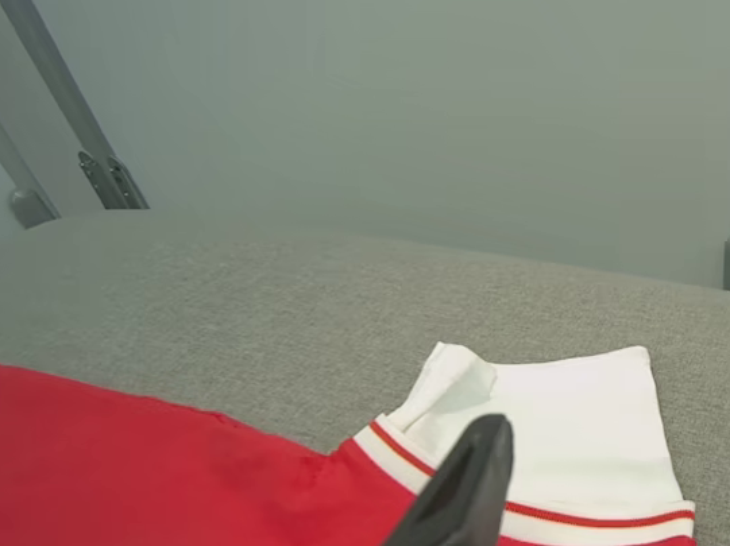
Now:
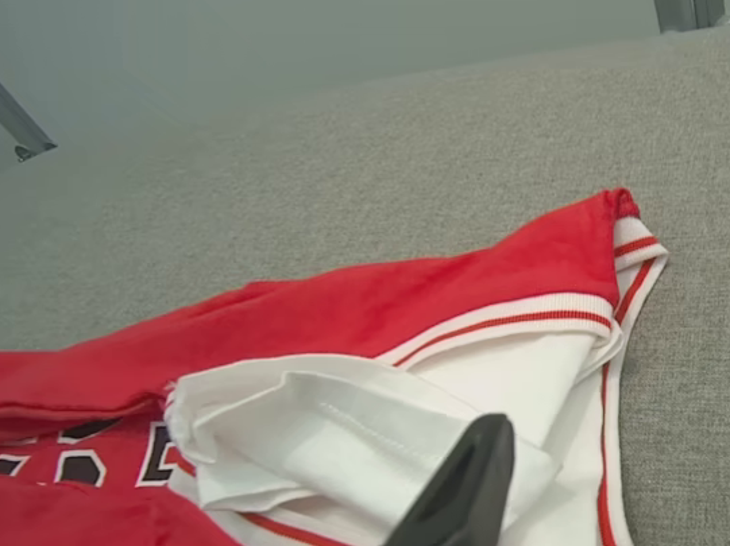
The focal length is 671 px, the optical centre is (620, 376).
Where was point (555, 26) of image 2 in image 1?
[632, 199]
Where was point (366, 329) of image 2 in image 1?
out of view
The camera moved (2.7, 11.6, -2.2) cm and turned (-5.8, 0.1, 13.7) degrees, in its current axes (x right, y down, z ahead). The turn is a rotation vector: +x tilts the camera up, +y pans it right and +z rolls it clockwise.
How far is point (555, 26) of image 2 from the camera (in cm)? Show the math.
In image 1: (632, 199)
Lens distortion: small
Corrected for the turn = (632, 199) rotated by (5.8, -0.1, -13.7) degrees = (579, 127)
Parallax in y = 127 - 26 = 101 px
Pixels from centre = 127 - 376 = -249 px
Depth = (focal length · move down - pixels from centre · move ahead) / parallax = (671 · 11.6 - (-249) · (-2.2)) / 101 = (7783.6 - 547.8) / 101 = 7235.8 / 101 = 71.6 cm
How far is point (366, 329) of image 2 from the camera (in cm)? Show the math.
In image 1: out of view, so can't triangulate
Estimated depth ≈ 24.1 cm
